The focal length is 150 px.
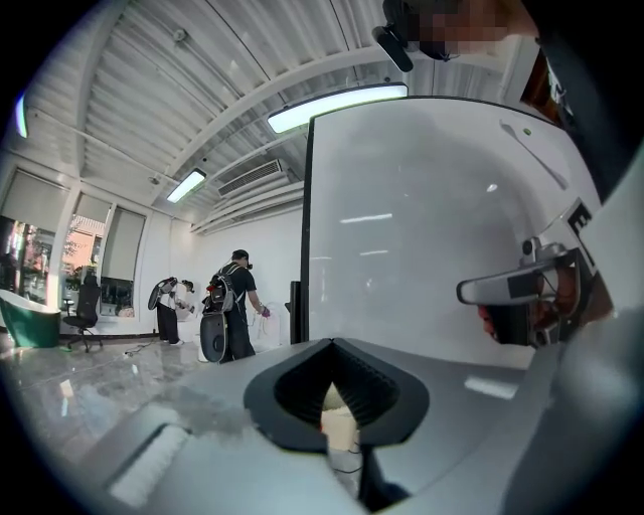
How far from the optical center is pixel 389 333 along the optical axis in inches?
9.97

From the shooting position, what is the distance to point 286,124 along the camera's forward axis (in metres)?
1.03

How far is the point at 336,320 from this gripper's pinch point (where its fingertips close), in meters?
0.19

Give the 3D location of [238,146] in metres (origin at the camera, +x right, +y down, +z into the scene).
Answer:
(-1.080, -1.396, 1.467)

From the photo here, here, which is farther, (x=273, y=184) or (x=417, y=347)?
(x=273, y=184)

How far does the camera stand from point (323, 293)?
304 mm

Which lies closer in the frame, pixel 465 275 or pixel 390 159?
pixel 465 275

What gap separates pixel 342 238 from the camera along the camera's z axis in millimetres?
312

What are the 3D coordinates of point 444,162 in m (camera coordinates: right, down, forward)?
(0.268, -0.221, 0.260)

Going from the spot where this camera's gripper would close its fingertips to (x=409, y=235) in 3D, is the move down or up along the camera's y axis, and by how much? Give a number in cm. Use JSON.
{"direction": "up", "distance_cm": 9.9}

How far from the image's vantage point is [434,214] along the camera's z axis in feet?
0.85

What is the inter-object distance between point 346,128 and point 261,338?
2.51 m

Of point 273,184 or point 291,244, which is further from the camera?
point 291,244

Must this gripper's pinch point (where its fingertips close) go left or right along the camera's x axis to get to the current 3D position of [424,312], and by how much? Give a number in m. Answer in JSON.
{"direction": "right", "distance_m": 0.169}

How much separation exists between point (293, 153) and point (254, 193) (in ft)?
2.75

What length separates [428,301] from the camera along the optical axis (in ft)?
0.79

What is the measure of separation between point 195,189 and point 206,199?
37.7 centimetres

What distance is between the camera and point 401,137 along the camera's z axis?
30.2 cm

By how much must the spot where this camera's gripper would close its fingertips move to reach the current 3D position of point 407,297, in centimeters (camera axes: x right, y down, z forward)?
(13.9, 1.7, 14.6)

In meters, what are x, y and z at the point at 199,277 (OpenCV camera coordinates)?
(-2.801, 0.397, 2.777)

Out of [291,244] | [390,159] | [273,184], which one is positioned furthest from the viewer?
[291,244]

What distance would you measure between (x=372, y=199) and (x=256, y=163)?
2.15m

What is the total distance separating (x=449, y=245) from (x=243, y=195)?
260.1 centimetres

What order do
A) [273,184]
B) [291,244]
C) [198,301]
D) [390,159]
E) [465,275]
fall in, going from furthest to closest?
[198,301]
[291,244]
[273,184]
[390,159]
[465,275]

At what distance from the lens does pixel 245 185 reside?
1896 millimetres

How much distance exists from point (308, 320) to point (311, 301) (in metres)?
0.04

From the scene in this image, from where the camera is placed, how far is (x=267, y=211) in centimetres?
242.9
